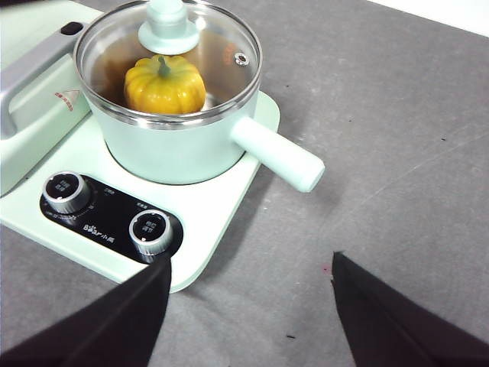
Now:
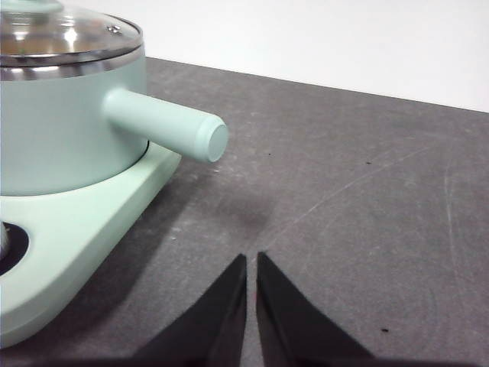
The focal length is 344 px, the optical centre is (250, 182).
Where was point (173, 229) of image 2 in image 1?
[265, 200]
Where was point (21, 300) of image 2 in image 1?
[187, 275]
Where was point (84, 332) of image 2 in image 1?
[211, 277]
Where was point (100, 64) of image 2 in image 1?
[233, 107]
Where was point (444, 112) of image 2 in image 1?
out of view
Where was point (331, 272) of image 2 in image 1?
[383, 255]
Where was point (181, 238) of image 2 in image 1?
[271, 209]
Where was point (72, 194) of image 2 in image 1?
[203, 186]
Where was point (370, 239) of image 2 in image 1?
[422, 228]
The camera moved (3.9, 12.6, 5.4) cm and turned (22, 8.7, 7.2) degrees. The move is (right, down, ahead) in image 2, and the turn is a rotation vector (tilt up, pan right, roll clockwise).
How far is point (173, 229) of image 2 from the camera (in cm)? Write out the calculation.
Match in image 1: (265, 200)
Lens distortion: small
With the camera's turn undone = (265, 200) rotated by (-22, -8.7, -7.2) degrees = (222, 344)
Shift in y = 344 - 229 = 115 px
Pixels from centre = 344 - 182 = 162 px
Depth = (focal length × move down - pixels from centre × move ahead) / shift = (344 × 12.6 - 162 × 5.4) / 115 = (4334.4 - 874.8) / 115 = 3459.6 / 115 = 30.1 cm
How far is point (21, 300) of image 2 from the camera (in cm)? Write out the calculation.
Match in image 1: (187, 275)
Lens distortion: small
With the camera's turn undone = (187, 275) rotated by (-22, -8.7, -7.2) degrees = (135, 465)
Shift in y = 465 - 300 = 165 px
Pixels from centre = 465 - 182 = 283 px
Depth = (focal length × move down - pixels from centre × move ahead) / shift = (344 × 12.6 - 283 × 5.4) / 165 = (4334.4 - 1528.2) / 165 = 2806.2 / 165 = 17.0 cm
